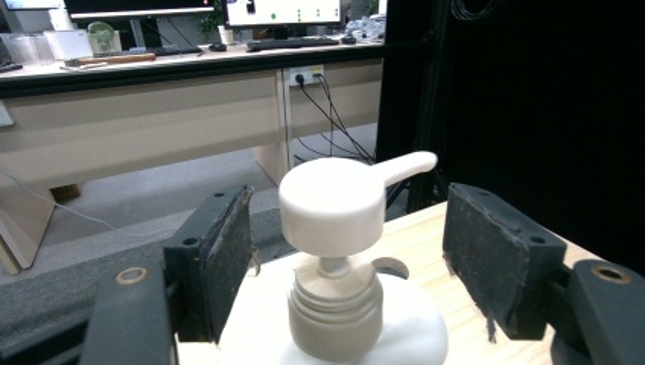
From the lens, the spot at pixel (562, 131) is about 100.5 cm away.
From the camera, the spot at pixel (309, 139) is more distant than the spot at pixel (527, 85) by 117.2 cm.
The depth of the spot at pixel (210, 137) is 148.1 cm.
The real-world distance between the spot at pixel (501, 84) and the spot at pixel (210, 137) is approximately 117.6 cm.
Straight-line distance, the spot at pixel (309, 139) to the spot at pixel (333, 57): 118.1 cm.
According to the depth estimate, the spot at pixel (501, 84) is 111.6 cm from the camera.
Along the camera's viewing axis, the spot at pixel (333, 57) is 105.4 cm out.
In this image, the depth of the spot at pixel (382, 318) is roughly 12.4 cm.
